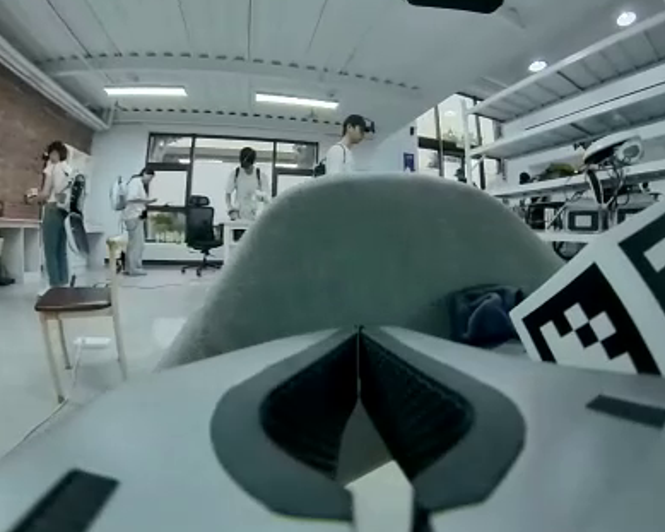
For this image, determine the depth of the point at (270, 9). Answer in a sentence.
Relative to the camera, the point at (270, 9) sits at a depth of 1.72 meters.

i need the depth for the cloth near (489, 310)
Answer in a sentence.
Seen from the camera, the cloth near (489, 310) lies at a depth of 0.20 meters.

Compare the depth of the point at (349, 9) and the point at (125, 147); which is closer to the camera? Answer in a sentence.
Of the point at (349, 9) and the point at (125, 147), the one in front from the camera's view is the point at (349, 9).

